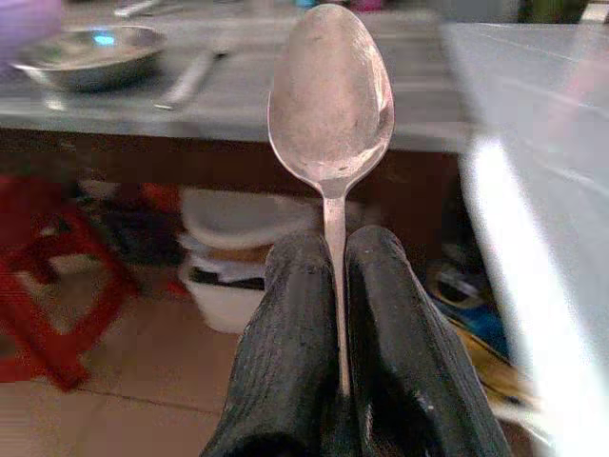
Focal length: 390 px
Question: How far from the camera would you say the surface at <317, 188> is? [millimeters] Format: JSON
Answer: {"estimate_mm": 123}

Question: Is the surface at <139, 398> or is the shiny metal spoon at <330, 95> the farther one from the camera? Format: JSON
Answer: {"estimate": "surface at <139, 398>"}

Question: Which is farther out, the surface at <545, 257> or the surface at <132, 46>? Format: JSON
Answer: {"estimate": "surface at <132, 46>"}

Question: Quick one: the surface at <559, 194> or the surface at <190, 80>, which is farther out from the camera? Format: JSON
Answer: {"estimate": "surface at <190, 80>"}

